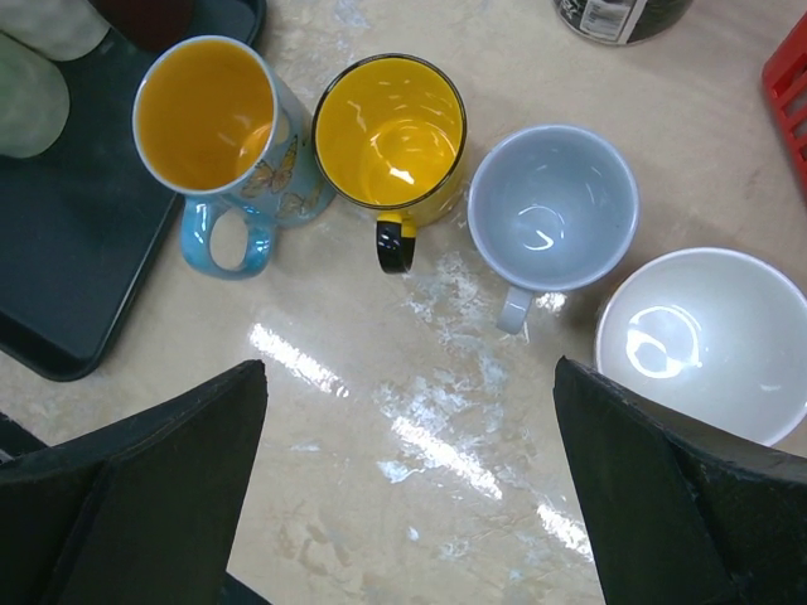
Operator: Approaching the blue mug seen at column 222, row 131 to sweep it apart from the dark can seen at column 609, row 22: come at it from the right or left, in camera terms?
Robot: Right.
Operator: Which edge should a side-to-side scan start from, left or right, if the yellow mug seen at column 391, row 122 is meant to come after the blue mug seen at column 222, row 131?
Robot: Left.
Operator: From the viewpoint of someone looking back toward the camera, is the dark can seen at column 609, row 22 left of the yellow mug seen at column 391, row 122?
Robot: Yes.
